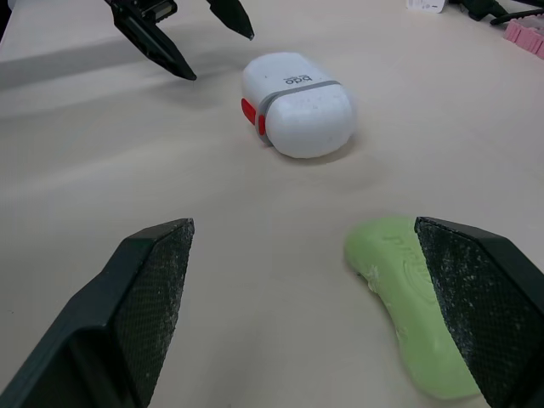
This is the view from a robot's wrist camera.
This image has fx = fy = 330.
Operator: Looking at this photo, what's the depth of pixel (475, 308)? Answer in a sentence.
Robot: It's 7.2cm away.
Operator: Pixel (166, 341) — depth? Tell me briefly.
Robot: Roughly 8.0cm from the viewpoint.
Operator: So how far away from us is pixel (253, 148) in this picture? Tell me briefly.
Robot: 24.5cm, roughly.
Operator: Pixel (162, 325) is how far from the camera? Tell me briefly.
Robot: 7.7cm, roughly.
